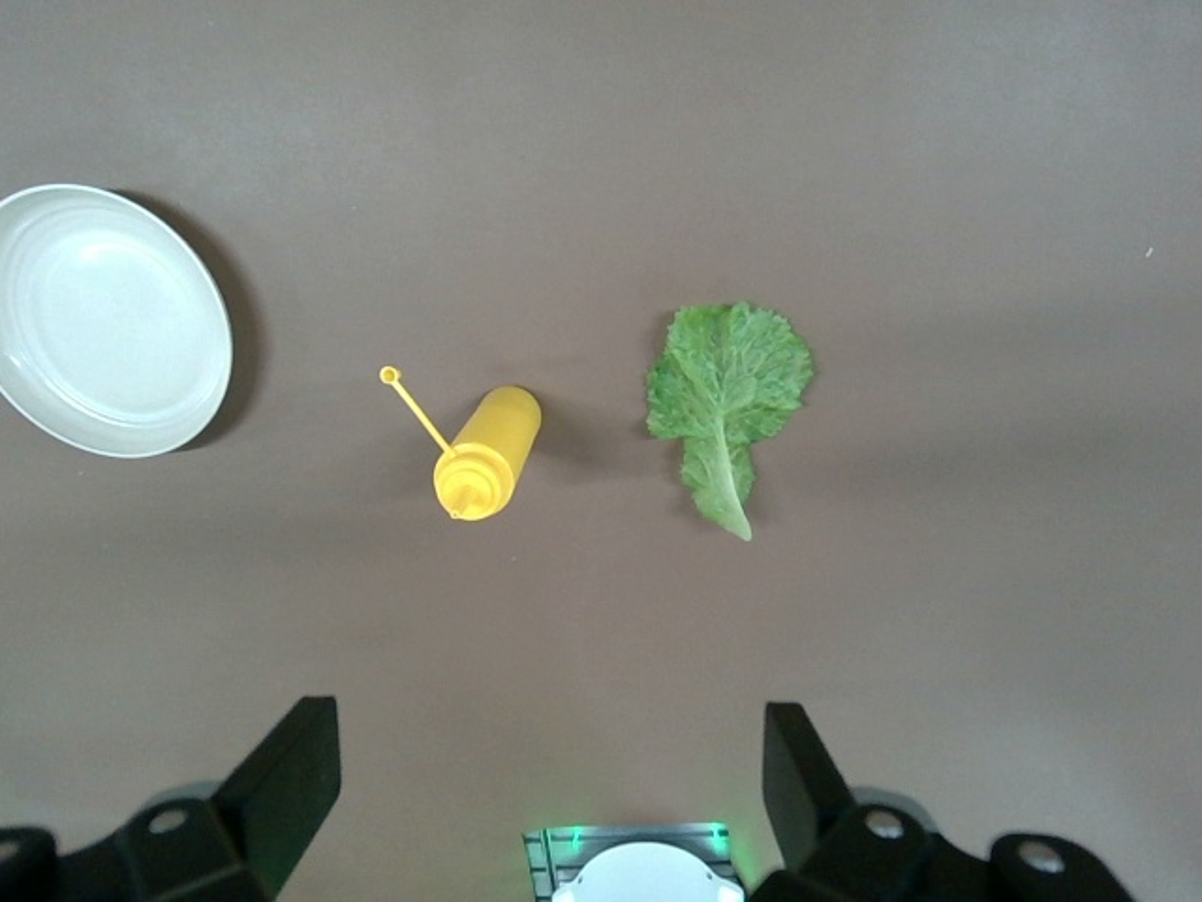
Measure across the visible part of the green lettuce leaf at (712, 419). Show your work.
Real size ≈ 13.9 cm
Opposite edges: (687, 487), (755, 309)
Apparent size = √((755 - 687)² + (487 - 309)²) = 191 px
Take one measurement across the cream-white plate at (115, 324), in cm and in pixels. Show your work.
Real size ≈ 19.5 cm
Opposite edges: (116, 196), (116, 455)
Apparent size = 455 - 196 = 259 px
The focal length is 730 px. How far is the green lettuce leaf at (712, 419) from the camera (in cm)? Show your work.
Distance from the camera = focal length × real size / apparent size = 730 × 13.9 / 191 = 53.1 cm
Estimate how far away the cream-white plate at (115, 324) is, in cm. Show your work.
Distance from the camera = focal length × real size / apparent size = 730 × 19.5 / 259 = 55.0 cm
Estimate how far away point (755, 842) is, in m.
0.69
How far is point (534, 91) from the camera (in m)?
0.48
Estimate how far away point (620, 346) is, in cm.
53.7
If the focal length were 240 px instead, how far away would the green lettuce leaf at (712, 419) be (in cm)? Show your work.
Distance from the camera = focal length × real size / apparent size = 240 × 13.9 / 191 = 17.5 cm
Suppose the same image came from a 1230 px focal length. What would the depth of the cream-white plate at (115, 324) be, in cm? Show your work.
Distance from the camera = focal length × real size / apparent size = 1230 × 19.5 / 259 = 92.6 cm
